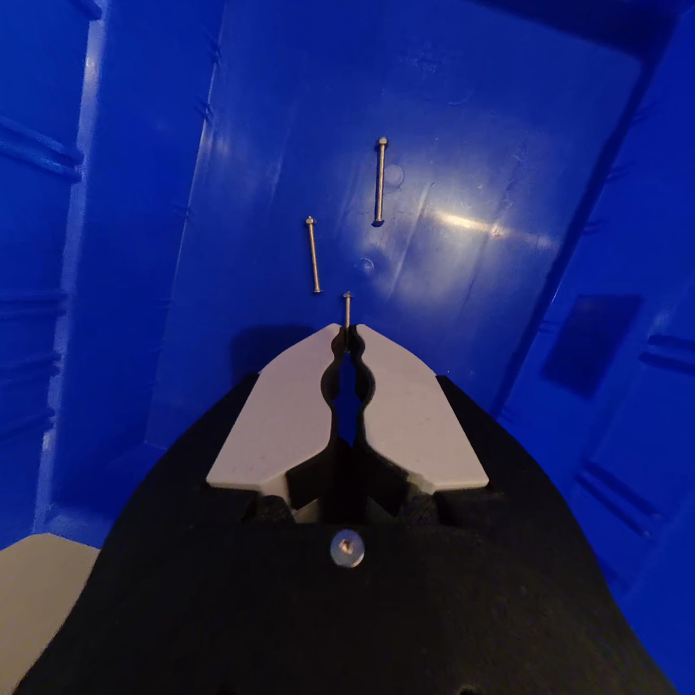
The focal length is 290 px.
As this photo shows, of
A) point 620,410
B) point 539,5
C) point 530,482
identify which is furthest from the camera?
point 539,5

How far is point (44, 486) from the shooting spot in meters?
0.119

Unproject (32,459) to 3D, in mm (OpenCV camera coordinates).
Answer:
(-120, 43, 112)

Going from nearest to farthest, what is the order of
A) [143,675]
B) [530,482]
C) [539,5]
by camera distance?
1. [143,675]
2. [530,482]
3. [539,5]

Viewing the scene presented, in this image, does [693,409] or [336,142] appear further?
[336,142]

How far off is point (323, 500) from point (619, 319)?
153mm

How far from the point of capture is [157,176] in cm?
12.2

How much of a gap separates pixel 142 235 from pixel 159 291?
0.028m

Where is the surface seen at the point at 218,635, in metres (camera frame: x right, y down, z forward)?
(-0.018, 0.040, 0.041)

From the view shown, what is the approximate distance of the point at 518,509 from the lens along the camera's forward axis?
60mm

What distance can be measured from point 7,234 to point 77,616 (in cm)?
10.0

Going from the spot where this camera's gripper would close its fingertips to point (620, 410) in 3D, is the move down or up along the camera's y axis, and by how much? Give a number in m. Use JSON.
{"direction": "down", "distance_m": 0.029}

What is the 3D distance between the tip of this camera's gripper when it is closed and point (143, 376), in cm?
10.9

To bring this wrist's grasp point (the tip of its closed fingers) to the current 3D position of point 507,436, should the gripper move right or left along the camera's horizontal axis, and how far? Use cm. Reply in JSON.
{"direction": "right", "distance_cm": 4.2}

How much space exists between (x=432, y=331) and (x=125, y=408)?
160 mm

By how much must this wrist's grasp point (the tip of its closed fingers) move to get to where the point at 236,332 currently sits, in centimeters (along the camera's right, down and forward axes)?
(-5.9, 0.0, 1.0)

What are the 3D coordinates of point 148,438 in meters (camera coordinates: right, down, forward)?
(-0.115, 0.053, 0.169)

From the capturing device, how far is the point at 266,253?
0.146 meters

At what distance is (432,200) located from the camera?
0.137 m

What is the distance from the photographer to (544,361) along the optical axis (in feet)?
0.438

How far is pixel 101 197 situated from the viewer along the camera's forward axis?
10.4cm

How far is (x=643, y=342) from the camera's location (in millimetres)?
95

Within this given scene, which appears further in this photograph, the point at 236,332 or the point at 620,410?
the point at 236,332

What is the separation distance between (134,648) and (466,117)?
188 millimetres

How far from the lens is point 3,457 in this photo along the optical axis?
101 millimetres

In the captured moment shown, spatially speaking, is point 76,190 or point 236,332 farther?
point 236,332

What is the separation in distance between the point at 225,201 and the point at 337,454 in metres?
0.143
